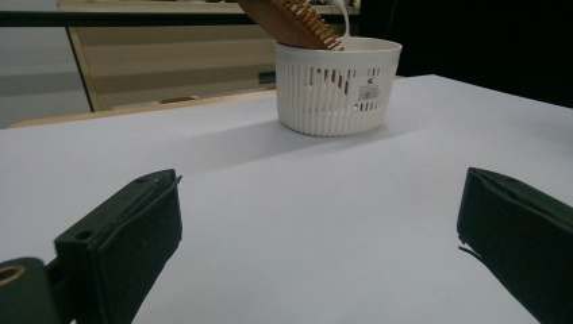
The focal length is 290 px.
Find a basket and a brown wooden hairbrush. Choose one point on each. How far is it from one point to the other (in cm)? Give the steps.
Basket: at (333, 83), depth ≈ 32.0 cm
Brown wooden hairbrush: at (289, 18), depth ≈ 28.2 cm
Offset in the image plane ≈ 7.1 cm
Depth offset = 32.0 − 28.2 = 3.8 cm
Total distance = √(offset in the image plane² + depth offset²) = √(7.1² + 3.8²) = 8.1 cm
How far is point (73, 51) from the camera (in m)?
1.142
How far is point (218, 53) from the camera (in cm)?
143.2
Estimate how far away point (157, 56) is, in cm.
131.2
